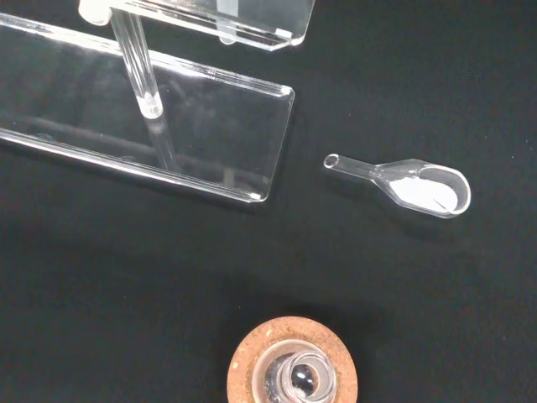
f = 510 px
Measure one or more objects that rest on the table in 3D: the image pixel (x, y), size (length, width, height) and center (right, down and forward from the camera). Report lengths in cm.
1. glass weighing funnel: [440, 191], [10.4, 3.2, 2.4], [9.3, -1.4, 36.8] cm

